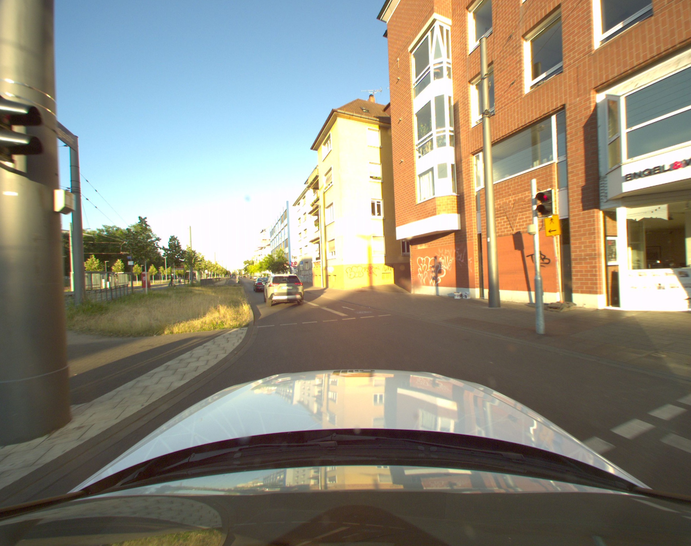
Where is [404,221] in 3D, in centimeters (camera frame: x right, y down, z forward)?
(311, -284, 1491)

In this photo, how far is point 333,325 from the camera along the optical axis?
7.76 meters

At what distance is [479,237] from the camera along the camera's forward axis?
38.6ft

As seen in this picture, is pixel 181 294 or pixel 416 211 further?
pixel 181 294

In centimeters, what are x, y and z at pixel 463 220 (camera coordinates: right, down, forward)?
(521, -233, 1186)

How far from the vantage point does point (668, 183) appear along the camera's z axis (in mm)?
6341

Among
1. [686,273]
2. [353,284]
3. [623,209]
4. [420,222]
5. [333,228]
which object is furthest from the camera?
[333,228]

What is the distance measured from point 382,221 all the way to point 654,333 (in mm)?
19737

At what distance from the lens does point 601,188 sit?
777 centimetres

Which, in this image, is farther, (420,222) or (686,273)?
(420,222)

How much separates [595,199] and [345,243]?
16.4 meters

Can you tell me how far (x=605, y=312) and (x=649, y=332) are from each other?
2060 millimetres

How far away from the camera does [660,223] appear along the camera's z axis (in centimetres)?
1204

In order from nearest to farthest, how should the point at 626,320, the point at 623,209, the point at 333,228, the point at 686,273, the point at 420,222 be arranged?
the point at 626,320, the point at 686,273, the point at 623,209, the point at 420,222, the point at 333,228

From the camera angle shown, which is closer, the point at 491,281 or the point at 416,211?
the point at 491,281

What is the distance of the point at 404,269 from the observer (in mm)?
24500

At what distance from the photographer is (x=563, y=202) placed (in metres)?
8.65

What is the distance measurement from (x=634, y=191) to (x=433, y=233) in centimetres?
756

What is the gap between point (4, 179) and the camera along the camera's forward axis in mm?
2497

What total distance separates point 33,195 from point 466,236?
12.9 m

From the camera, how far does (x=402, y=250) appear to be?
1134 inches

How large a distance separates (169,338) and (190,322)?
1.61 meters

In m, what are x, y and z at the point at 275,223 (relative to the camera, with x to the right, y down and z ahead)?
(-22.25, -14.18, 76.78)
